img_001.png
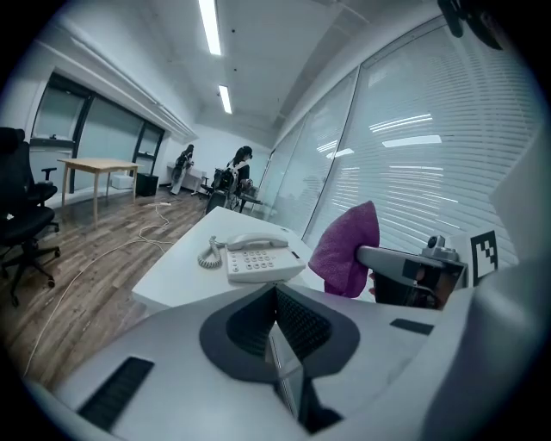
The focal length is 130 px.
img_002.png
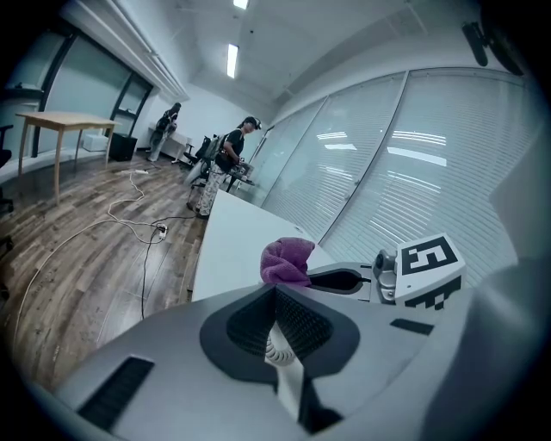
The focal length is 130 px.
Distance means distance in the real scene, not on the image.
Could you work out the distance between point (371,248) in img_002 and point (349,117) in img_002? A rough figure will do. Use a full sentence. The estimated distance from point (349,117) in img_002 to point (371,248) in img_002 is 1110 millimetres.
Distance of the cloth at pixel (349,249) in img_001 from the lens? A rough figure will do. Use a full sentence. The camera's distance to the cloth at pixel (349,249) in img_001 comes out to 151 millimetres.
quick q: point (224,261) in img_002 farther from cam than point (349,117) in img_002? no
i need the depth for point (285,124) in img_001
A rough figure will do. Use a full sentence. Along the camera's viewing axis, point (285,124) in img_001 is 3270 millimetres out.
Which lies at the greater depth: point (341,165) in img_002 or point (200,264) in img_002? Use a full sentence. As for point (341,165) in img_002 and point (200,264) in img_002, the farther away is point (341,165) in img_002.
